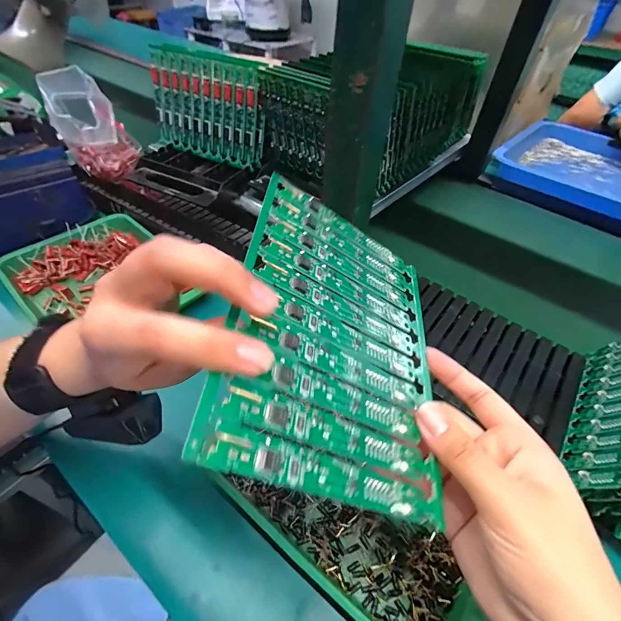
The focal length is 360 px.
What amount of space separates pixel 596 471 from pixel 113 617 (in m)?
0.475

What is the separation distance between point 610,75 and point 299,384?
126.5 cm

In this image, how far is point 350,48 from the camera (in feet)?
0.841

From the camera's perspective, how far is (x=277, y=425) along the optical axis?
0.435ft

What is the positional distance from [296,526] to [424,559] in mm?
92

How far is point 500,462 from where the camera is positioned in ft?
0.569

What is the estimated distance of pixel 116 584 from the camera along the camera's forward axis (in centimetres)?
41.0

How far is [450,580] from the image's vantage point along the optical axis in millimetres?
242

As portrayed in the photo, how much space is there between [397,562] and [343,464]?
16.5 cm

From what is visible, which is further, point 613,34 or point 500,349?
point 613,34

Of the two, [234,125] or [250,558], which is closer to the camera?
[250,558]

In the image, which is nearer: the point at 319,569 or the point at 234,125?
the point at 319,569

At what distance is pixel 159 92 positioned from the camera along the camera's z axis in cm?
48.2

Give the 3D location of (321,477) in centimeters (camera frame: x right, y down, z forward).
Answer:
(0.4, 6.3, 13.4)

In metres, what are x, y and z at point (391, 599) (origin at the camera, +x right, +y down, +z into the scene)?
(0.054, 0.193, 0.239)

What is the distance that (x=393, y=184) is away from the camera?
1.565 feet

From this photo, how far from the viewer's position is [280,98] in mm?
422

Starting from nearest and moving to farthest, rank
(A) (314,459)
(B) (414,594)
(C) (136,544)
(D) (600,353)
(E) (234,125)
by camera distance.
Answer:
1. (A) (314,459)
2. (B) (414,594)
3. (C) (136,544)
4. (D) (600,353)
5. (E) (234,125)

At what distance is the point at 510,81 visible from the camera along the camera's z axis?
22.37 inches

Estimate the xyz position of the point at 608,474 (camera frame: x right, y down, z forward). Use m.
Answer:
(0.198, 0.109, 0.237)

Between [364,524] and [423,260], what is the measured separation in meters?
0.357

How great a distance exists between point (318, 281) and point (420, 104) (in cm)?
36.0

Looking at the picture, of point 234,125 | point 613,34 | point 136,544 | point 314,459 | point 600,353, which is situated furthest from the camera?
point 613,34
